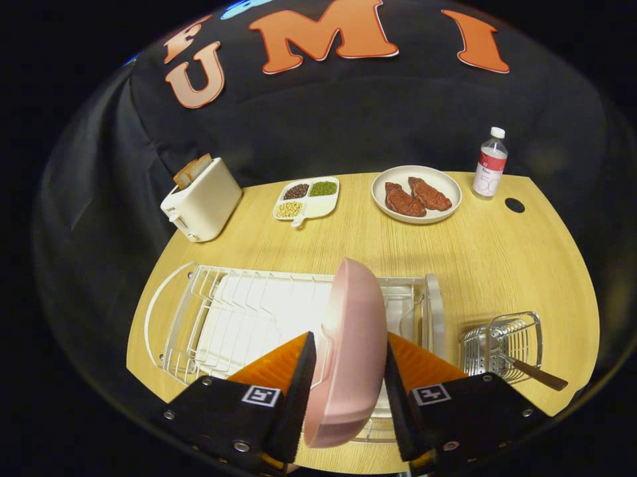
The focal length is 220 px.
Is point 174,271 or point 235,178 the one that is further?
point 235,178

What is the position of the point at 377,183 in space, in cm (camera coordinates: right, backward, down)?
(13.2, -46.7, -14.4)

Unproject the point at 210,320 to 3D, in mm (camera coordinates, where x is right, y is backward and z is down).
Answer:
(-209, -347, 171)

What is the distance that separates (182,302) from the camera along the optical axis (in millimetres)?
315

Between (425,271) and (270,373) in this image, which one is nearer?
(270,373)

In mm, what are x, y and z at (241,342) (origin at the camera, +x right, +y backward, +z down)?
(-134, -305, 194)

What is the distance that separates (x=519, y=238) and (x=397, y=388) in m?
0.422

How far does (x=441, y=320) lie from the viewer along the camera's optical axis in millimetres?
156

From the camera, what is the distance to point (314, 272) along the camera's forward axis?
37.1cm

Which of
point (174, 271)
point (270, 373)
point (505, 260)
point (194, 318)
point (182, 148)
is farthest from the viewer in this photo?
point (182, 148)

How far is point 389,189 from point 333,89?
0.340 meters

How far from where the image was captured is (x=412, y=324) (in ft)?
0.837

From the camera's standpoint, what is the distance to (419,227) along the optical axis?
1.239ft

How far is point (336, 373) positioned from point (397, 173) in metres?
0.505

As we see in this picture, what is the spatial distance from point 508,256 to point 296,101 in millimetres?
646

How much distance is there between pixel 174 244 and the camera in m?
0.576

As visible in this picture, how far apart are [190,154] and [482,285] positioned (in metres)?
1.043

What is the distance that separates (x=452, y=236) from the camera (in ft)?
1.115

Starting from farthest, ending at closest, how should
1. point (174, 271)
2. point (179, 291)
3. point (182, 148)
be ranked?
1. point (182, 148)
2. point (174, 271)
3. point (179, 291)

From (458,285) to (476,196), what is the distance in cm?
26.3

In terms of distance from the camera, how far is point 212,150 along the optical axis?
2.263 ft

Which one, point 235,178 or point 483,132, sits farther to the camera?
point 235,178

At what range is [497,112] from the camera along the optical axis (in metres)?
0.311
